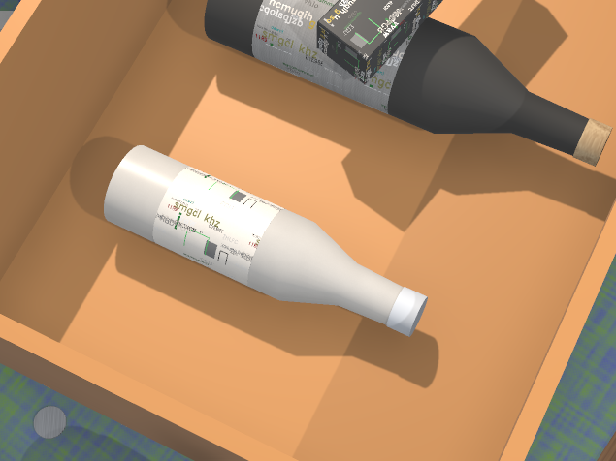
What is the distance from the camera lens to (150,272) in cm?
87.5

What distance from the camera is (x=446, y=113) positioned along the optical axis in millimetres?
843

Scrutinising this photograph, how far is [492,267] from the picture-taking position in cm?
85.8

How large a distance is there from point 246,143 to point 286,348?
0.162 metres

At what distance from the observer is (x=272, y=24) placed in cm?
86.3

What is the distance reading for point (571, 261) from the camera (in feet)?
2.808

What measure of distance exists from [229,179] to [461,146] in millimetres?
174

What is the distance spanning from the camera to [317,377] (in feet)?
2.754

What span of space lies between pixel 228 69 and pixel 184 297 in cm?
18.6

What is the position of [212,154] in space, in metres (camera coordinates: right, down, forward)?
(-0.071, -0.057, 0.904)

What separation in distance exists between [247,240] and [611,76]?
31.0 centimetres

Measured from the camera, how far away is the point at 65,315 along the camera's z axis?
86.8cm

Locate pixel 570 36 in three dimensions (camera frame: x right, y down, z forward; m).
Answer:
(0.202, -0.149, 0.918)

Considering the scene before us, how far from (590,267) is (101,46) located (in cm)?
39.6

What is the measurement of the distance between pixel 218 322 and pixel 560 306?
0.242 meters

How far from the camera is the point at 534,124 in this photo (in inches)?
33.10

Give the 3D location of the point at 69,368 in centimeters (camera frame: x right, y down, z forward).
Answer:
(-13.4, 7.8, 68.0)

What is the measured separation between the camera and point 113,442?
83.6 centimetres
